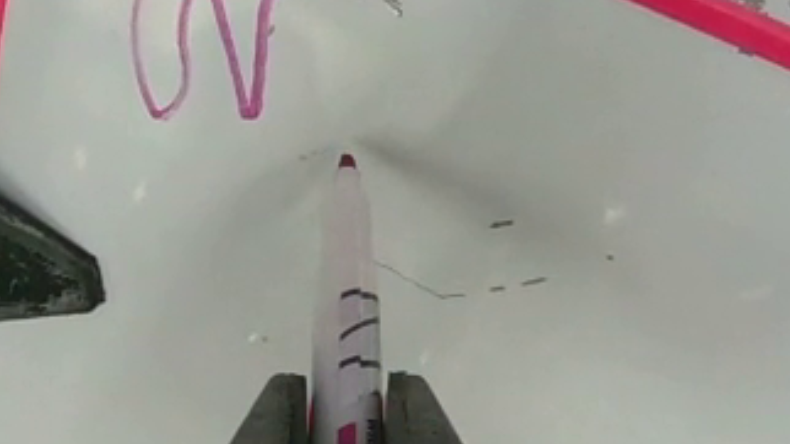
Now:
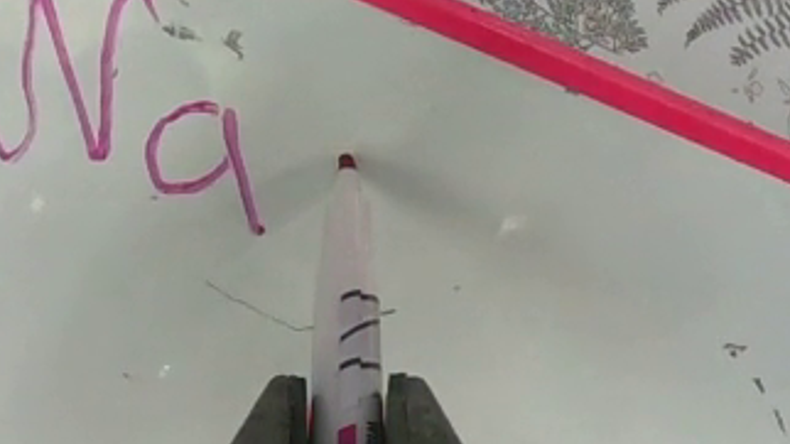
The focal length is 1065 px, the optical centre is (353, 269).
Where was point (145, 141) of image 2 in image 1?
[296, 100]
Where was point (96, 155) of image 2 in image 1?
[248, 114]
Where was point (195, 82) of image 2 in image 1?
[350, 39]
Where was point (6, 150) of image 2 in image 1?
[158, 108]
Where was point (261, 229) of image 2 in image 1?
[407, 192]
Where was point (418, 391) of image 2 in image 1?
on the gripper
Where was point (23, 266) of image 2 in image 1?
[171, 225]
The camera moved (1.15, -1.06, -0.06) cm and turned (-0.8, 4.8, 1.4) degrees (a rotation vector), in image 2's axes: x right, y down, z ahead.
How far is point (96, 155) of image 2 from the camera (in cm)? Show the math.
Match in image 1: (248, 114)
Lens distortion: small
Without the rotation = (248, 114) rotated by (0.8, -4.8, -1.4) degrees = (153, 101)
Shift in x = 153 - 96 = 57 px
Pixels from centre = 153 - 353 = -200 px
Depth = (focal length * move right - pixels from centre * move ahead) / shift = (1065 * 1.15 - (-200) * (-0.06)) / 57 = (1224.75 - 12) / 57 = 1212.75 / 57 = 21.3 cm
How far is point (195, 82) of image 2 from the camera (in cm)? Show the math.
Match in image 1: (350, 39)
Lens distortion: small
Without the rotation = (350, 39) rotated by (0.8, -4.8, -1.4) degrees = (255, 24)
Shift in x = 255 - 195 = 60 px
Pixels from centre = 255 - 353 = -98 px
Depth = (focal length * move right - pixels from centre * move ahead) / shift = (1065 * 1.15 - (-98) * (-0.06)) / 60 = (1224.75 - 5.88) / 60 = 1218.87 / 60 = 20.3 cm
